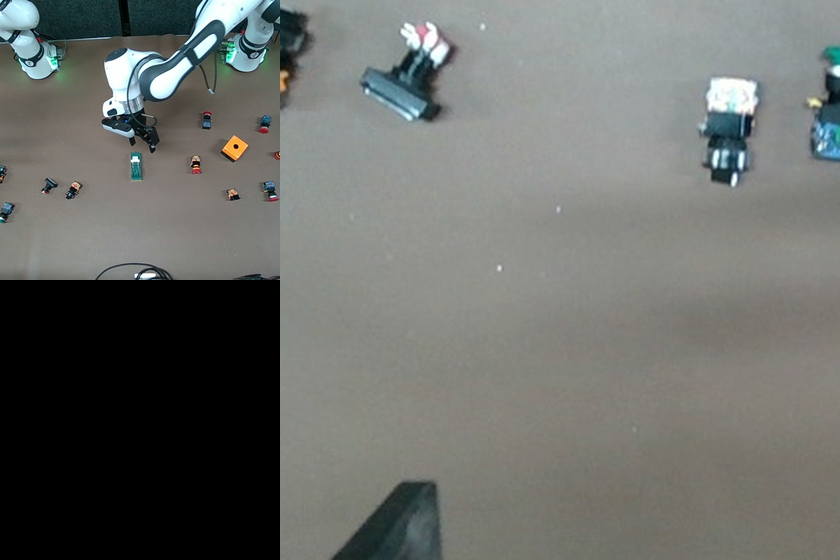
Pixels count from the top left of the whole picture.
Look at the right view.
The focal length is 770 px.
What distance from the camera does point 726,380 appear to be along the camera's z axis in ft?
1.993

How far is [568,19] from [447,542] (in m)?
0.453

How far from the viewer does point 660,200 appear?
576 mm

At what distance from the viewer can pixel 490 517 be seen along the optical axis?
0.687 m

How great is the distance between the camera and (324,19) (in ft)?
1.938

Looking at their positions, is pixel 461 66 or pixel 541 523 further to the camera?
pixel 541 523

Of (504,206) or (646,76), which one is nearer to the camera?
(646,76)

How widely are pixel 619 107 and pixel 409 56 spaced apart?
0.508 feet

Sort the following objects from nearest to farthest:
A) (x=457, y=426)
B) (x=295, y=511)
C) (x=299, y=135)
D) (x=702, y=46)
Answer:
(x=702, y=46) → (x=299, y=135) → (x=457, y=426) → (x=295, y=511)

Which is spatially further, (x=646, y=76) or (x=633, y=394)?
(x=633, y=394)

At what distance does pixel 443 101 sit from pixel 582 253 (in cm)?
15.5

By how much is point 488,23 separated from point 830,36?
0.250 metres

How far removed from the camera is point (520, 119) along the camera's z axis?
581 millimetres

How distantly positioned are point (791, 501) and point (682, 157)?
0.300 metres

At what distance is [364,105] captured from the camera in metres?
0.604

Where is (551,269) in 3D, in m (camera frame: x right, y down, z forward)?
(-0.004, -0.008, 0.611)

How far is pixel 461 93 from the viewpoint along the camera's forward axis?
1.919ft

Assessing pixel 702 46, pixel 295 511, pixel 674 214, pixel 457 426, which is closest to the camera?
pixel 702 46

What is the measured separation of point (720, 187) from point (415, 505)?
44.7cm

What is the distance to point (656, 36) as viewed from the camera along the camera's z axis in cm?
54.1

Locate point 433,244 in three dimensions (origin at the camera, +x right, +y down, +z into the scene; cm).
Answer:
(-9.6, -2.9, 62.5)

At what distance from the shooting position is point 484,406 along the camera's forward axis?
0.657 meters

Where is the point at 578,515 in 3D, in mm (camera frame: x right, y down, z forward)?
(17, 198, 670)
